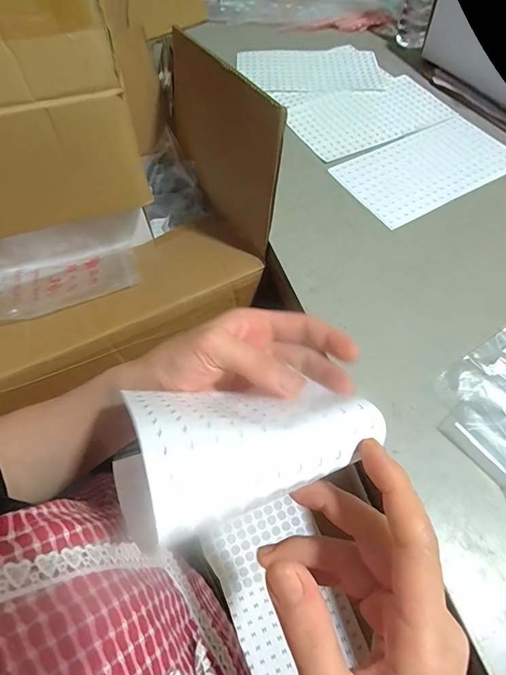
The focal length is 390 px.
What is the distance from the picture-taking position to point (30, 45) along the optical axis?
32.2cm

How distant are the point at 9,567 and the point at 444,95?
0.73m

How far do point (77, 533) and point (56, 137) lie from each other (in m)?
0.36

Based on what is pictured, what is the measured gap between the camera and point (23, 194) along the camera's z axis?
0.41 m

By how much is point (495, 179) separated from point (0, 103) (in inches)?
21.68

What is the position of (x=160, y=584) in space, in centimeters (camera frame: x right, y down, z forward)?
(-5.7, 15.2, 23.9)

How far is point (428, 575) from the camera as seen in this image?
16.6cm

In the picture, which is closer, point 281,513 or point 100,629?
point 100,629

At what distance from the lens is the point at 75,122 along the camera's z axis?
1.219 feet

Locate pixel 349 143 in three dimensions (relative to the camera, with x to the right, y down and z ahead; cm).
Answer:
(13.3, -26.8, 53.6)

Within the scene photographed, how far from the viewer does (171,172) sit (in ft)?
2.01

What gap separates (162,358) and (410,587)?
186 millimetres

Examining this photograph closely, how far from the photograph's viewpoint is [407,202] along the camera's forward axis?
1.557ft

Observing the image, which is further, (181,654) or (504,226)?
(504,226)

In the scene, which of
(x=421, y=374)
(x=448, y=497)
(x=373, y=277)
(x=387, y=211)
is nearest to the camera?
(x=448, y=497)

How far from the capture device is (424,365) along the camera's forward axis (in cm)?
36.4

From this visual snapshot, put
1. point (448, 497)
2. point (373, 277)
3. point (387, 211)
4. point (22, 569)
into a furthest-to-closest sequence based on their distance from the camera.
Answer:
point (387, 211)
point (373, 277)
point (448, 497)
point (22, 569)

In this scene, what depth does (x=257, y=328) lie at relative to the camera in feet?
0.94

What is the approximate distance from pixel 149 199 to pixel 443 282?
34.2 cm

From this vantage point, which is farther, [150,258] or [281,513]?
[150,258]

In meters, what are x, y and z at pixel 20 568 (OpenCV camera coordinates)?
(-0.104, 0.103, 0.173)

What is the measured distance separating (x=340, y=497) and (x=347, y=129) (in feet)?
1.69

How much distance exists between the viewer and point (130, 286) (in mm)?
482
